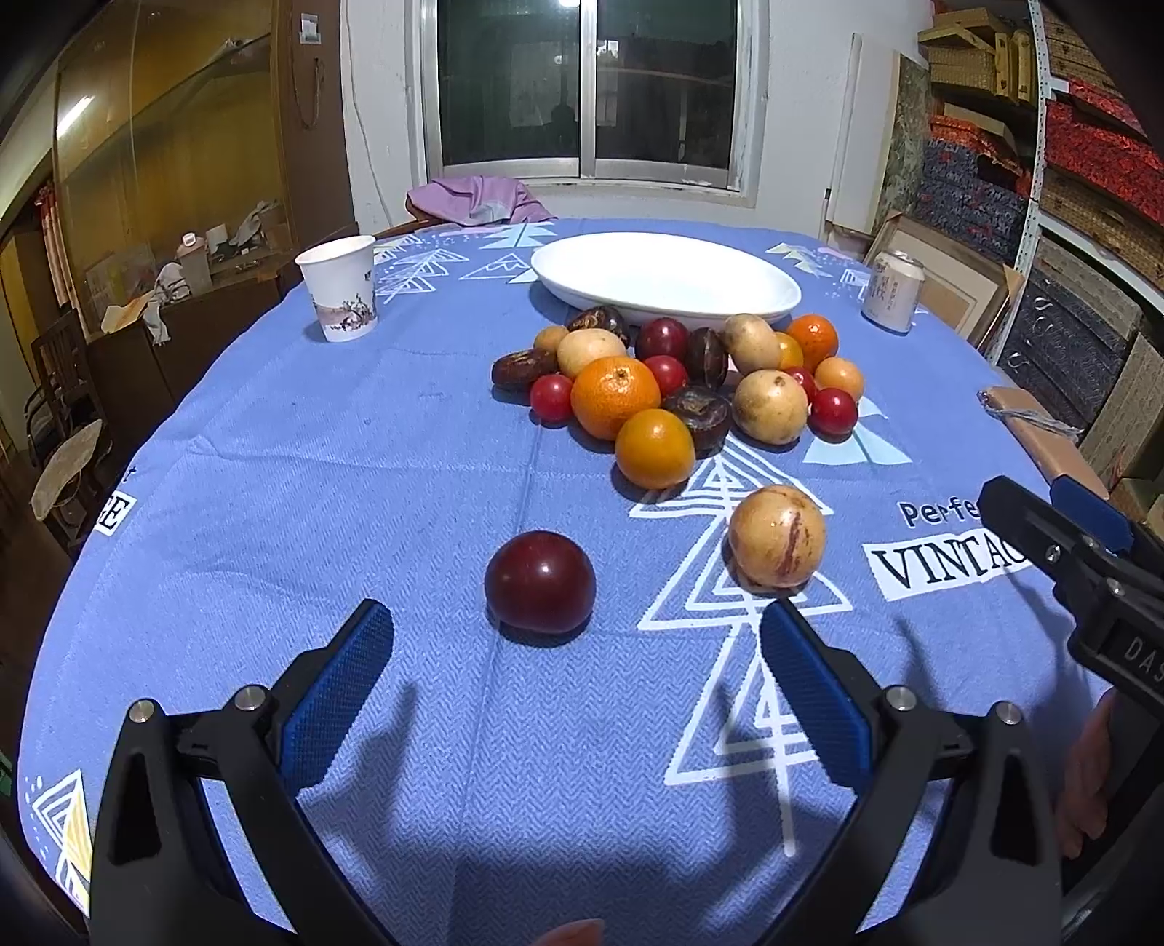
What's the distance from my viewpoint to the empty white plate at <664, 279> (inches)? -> 17 in
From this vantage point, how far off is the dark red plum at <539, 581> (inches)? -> 6 in
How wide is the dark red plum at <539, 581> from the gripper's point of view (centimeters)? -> 4 cm
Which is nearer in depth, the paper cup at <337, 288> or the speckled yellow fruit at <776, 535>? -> the speckled yellow fruit
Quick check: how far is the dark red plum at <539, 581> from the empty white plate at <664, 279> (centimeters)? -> 39 cm
